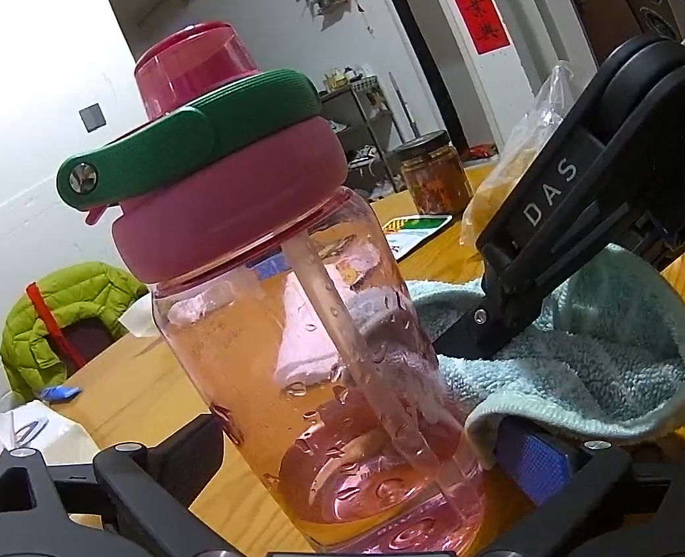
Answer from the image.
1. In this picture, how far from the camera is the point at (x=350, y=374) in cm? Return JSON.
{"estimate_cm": 11.9}
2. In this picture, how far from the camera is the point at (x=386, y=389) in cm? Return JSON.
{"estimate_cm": 12.3}
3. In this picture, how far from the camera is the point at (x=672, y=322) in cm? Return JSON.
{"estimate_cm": 13.3}
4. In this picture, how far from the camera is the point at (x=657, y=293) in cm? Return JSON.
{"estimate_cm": 13.8}
